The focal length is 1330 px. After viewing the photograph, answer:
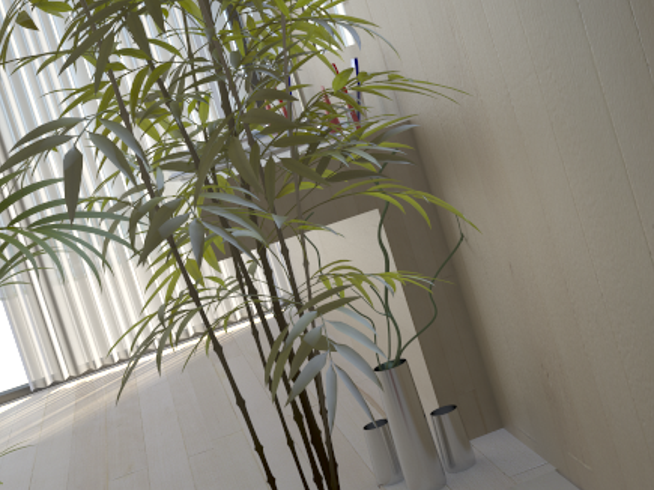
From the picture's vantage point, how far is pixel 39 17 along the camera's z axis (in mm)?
5406

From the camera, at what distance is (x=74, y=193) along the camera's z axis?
5.28ft

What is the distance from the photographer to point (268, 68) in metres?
1.84

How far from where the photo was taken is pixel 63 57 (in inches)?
213

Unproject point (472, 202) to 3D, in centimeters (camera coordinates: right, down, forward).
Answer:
(31, -9, 278)

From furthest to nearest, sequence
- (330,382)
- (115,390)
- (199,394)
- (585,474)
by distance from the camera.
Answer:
(115,390) → (199,394) → (585,474) → (330,382)

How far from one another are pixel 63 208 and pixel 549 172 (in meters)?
3.52

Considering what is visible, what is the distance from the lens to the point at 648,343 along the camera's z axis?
202cm

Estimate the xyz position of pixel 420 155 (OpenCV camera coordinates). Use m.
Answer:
(0.22, -0.21, 3.13)

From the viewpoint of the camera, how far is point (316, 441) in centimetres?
207

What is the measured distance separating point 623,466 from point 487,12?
0.83 metres

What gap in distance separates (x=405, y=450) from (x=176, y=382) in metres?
2.12

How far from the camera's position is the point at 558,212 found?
2238 millimetres

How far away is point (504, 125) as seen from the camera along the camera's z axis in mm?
2377

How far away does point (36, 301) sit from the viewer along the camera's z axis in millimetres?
5453

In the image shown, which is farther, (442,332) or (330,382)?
(442,332)

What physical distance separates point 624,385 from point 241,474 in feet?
5.14

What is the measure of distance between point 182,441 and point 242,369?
75 centimetres

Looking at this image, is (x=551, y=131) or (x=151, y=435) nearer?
(x=551, y=131)

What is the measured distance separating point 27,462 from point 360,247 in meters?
1.53

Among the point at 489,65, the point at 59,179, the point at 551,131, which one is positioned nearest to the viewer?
the point at 59,179

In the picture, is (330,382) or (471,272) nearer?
(330,382)

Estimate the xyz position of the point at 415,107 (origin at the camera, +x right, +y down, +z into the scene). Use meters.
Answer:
(0.20, -0.31, 3.01)
